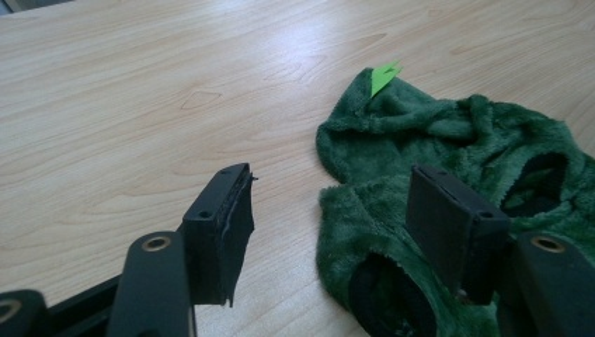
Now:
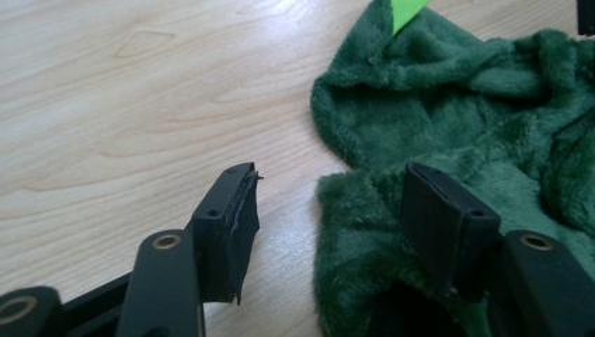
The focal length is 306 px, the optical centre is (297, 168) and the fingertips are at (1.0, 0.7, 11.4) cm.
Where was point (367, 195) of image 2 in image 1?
[351, 199]
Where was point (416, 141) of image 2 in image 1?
[388, 168]
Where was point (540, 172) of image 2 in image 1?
[473, 188]
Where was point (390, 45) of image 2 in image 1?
[369, 104]
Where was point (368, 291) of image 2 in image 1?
[351, 261]
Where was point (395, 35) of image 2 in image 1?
[372, 97]
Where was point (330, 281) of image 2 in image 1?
[327, 256]
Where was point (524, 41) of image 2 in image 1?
[463, 101]
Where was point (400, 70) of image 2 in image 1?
[376, 120]
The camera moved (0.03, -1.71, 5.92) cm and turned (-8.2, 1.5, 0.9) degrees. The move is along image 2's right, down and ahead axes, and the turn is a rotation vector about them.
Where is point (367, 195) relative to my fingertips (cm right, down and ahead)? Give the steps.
Same point in image 1: (351, 199)
Lens distortion: small
Without the rotation = (351, 199) rotated by (8.2, -1.5, -0.9) degrees = (343, 154)
Shift in y = 154 - 195 = -41 px
Pixels from centre = 154 - 168 = -14 px
Depth = (focal length * move down - pixels from centre * move ahead) / shift = (306 * (-1.71) - (-14) * 5.92) / (-41) = (-523.26 - (-82.88)) / (-41) = -440.38 / (-41) = 10.7 cm
Right of the camera = (x - centre x) * depth / focal length = (367 - 297) * 10.7 / 306 = 2.4 cm
Down from the camera = (y - centre y) * depth / focal length = (195 - 168) * 10.7 / 306 = 0.9 cm
From the fingertips = (right, down, depth) - fingertips = (2.4, 0.9, 10.7) - (1.0, 0.7, 11.4) = (1.4, 0.2, -0.7) cm
Between the fingers? yes
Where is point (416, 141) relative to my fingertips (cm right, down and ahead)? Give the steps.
Same point in image 1: (388, 168)
Lens distortion: small
Without the rotation = (388, 168) rotated by (8.2, -1.5, -0.9) degrees = (380, 123)
Shift in x = 380 - 416 = -36 px
Pixels from centre = 380 - 297 = 83 px
Depth = (focal length * move right - pixels from centre * move ahead) / shift = (306 * 0.03 - 83 * 5.92) / (-36) = (9.18 - 491.36) / (-36) = -482.18 / (-36) = 13.4 cm
Right of the camera = (x - centre x) * depth / focal length = (416 - 297) * 13.4 / 306 = 5.2 cm
Down from the camera = (y - centre y) * depth / focal length = (141 - 168) * 13.4 / 306 = -1.2 cm
From the fingertips = (right, down, depth) - fingertips = (5.2, -1.2, 13.4) - (1.0, 0.7, 11.4) = (4.2, -1.9, 2.0) cm
Between the fingers? no
